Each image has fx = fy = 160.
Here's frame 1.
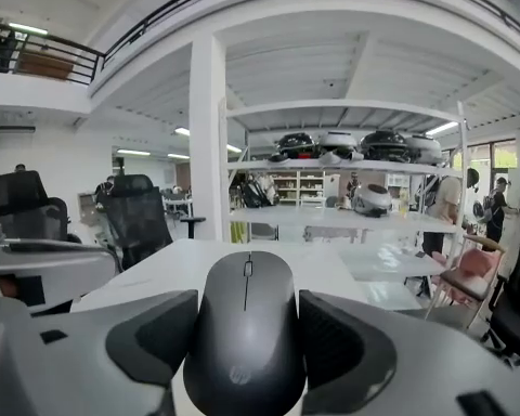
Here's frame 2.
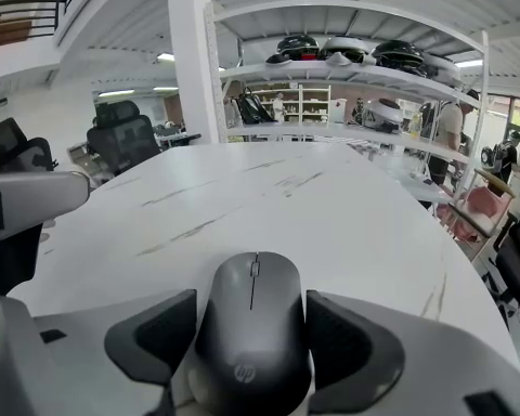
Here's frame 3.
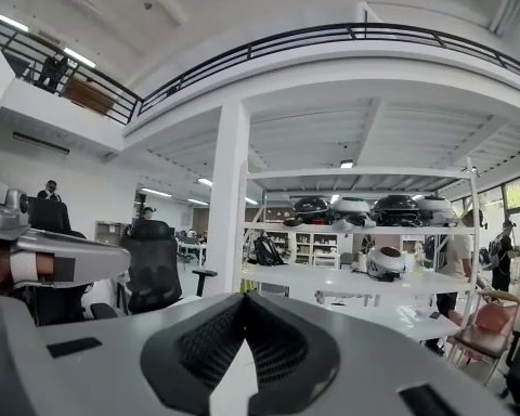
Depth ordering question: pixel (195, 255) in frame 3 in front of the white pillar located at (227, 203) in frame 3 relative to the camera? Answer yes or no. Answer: no
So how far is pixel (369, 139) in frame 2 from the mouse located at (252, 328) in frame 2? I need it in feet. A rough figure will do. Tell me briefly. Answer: About 4 feet, straight-line.
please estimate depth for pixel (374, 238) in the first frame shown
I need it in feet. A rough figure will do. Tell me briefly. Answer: Approximately 7 feet.
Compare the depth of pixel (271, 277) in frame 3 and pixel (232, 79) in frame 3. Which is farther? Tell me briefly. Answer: Pixel (232, 79) in frame 3, it's more distant.
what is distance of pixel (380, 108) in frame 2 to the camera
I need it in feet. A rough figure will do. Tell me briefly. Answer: I'd say 3 feet.
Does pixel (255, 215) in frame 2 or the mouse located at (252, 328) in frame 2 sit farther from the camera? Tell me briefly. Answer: Pixel (255, 215) in frame 2 is the farther one.
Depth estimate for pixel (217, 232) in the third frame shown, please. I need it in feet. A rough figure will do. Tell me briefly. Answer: 4 feet from the camera.
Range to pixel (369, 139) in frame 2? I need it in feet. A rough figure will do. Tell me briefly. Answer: Looks like 3 feet.
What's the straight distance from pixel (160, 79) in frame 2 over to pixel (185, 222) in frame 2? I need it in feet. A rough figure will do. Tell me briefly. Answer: About 20 feet apart.
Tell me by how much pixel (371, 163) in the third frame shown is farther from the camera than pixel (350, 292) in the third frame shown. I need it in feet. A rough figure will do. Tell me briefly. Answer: 6 feet, approximately.
